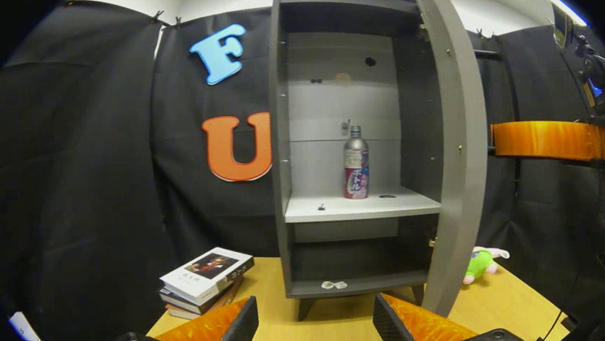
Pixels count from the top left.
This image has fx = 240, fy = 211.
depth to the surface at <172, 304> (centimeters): 46.1
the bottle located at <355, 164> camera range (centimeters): 52.4
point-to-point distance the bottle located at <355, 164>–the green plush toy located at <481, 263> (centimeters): 52.7
